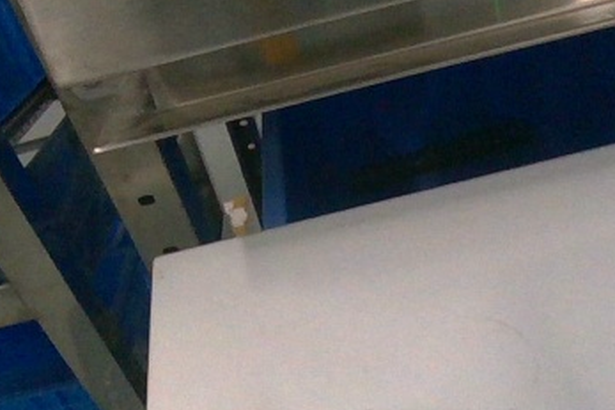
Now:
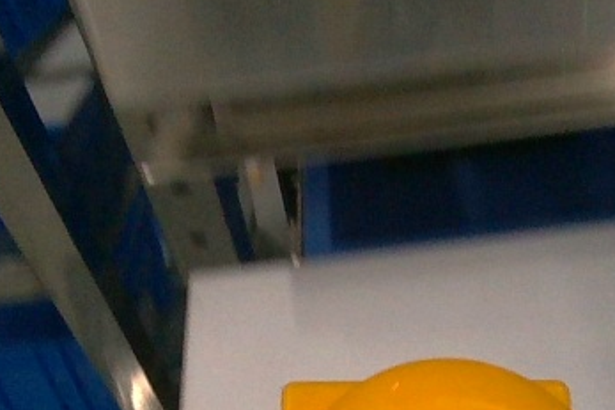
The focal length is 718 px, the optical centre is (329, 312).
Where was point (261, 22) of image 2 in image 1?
out of view
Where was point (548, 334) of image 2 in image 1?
[474, 261]
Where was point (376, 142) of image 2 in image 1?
[296, 104]
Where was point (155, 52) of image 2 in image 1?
[91, 36]
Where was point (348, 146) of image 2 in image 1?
[271, 110]
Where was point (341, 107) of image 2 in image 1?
[262, 79]
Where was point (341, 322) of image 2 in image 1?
[290, 276]
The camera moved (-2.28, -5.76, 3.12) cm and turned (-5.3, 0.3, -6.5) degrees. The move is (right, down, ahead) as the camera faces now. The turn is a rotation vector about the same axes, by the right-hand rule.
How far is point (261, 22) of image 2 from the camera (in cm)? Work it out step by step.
Same point in image 1: out of view, so can't triangulate
Depth by eye: about 23.2 cm
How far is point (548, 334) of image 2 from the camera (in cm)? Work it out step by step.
Same point in image 1: (474, 261)
Lens distortion: small
With the camera's turn undone = (474, 261) rotated by (5.3, -0.3, 6.5) degrees = (480, 211)
Shift in y = 211 - 334 = -123 px
Pixels from centre = 211 - 312 = -101 px
Depth = (focal length * move down - pixels from centre * move ahead) / shift = (718 * (-5.76) - (-101) * 3.12) / (-123) = (-4135.68 - (-315.12)) / (-123) = -3820.56 / (-123) = 31.1 cm
